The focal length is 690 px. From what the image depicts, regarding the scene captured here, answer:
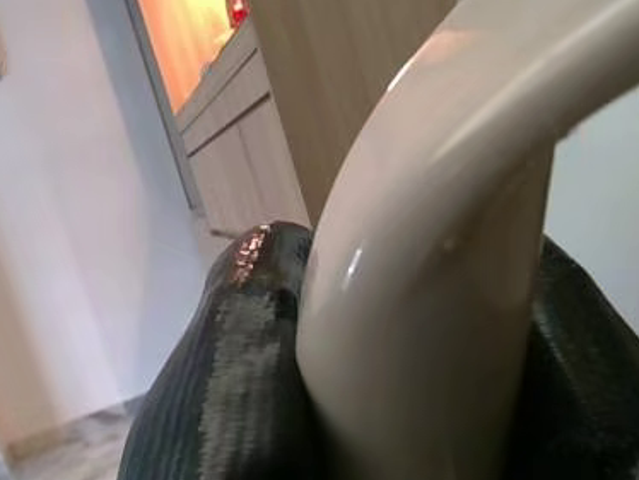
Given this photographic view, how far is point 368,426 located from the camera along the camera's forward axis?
65 millimetres

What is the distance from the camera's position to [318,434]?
0.220 ft

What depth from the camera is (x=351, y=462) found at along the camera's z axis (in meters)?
0.067

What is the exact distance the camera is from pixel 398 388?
62mm

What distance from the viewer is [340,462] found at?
67 mm

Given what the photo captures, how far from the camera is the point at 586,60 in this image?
8.3cm

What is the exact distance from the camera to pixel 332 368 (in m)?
0.064

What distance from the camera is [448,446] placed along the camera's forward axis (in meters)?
0.065
